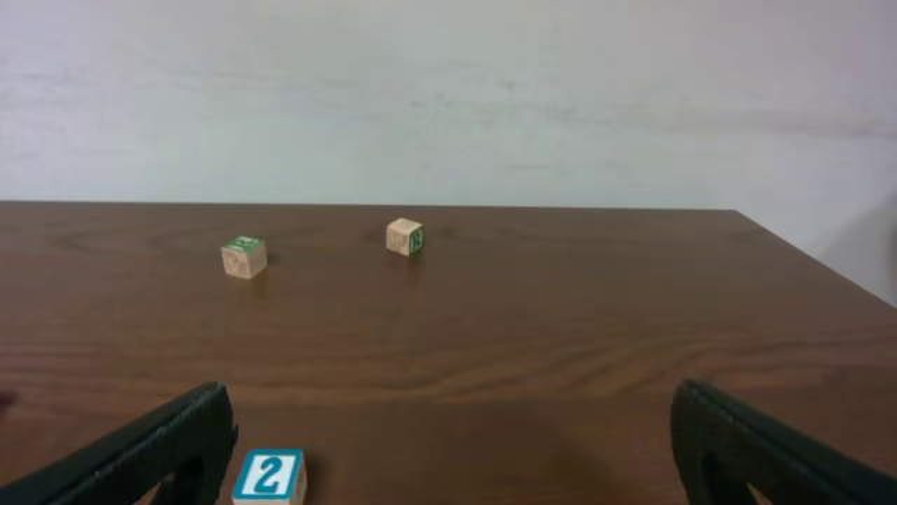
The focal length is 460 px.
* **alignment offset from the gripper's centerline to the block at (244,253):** left by 0.193 m, down by 0.111 m
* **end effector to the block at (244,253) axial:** 0.319 m
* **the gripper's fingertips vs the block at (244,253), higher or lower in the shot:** lower
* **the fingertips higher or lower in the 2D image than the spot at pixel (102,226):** lower
